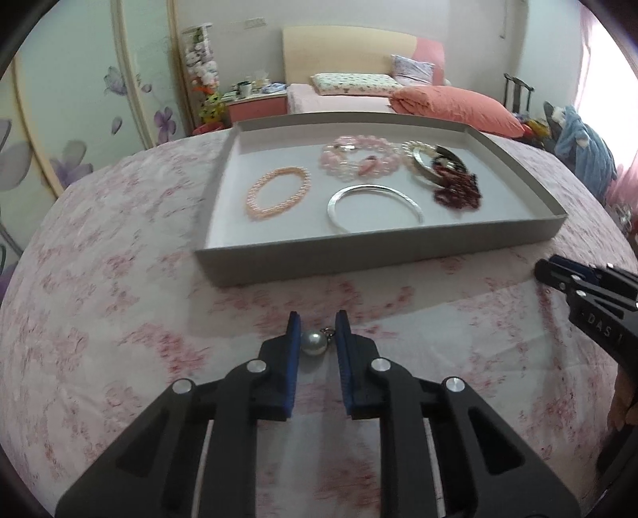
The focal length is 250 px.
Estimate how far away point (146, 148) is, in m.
1.10
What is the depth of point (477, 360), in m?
0.11
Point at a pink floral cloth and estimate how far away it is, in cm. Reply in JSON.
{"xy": [111, 312], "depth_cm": 12.8}
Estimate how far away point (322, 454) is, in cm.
8.6
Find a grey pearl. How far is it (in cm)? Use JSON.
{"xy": [313, 340], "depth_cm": 11.8}
